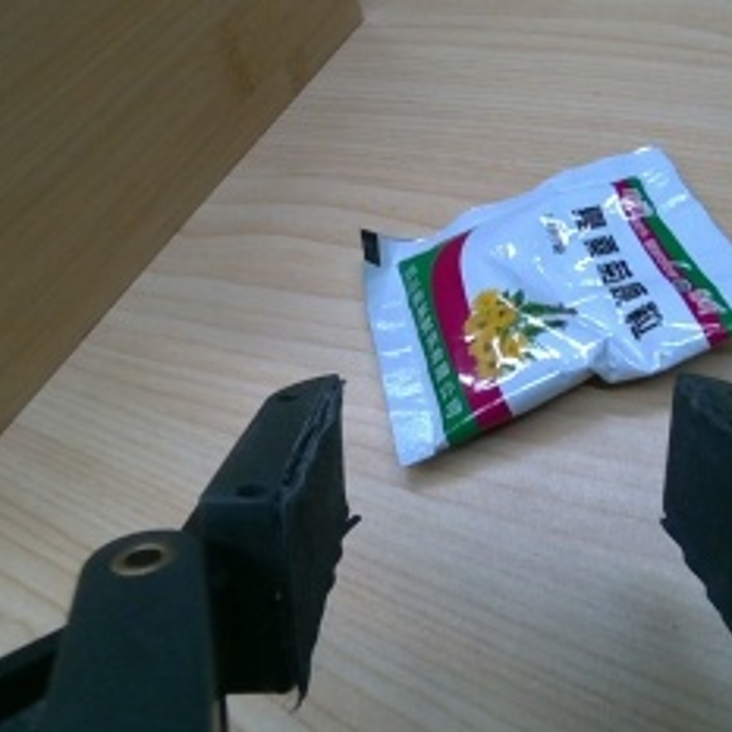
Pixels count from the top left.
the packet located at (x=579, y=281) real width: 8.0 centimetres
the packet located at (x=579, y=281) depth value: 15.0 centimetres
